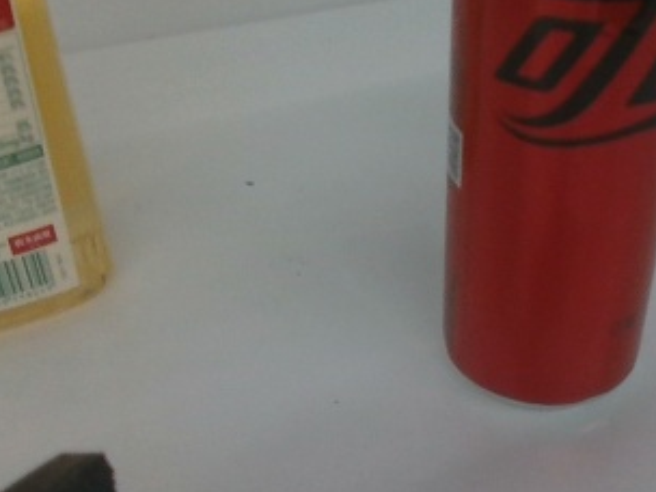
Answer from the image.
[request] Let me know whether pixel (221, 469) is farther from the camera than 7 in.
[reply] Yes.
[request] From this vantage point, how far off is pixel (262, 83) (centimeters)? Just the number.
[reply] 44.3
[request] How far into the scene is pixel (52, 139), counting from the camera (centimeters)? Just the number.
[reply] 28.0
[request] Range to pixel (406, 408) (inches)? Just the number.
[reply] 10.9
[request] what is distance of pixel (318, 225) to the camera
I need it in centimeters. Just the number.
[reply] 35.0
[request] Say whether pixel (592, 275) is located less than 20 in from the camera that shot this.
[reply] Yes.
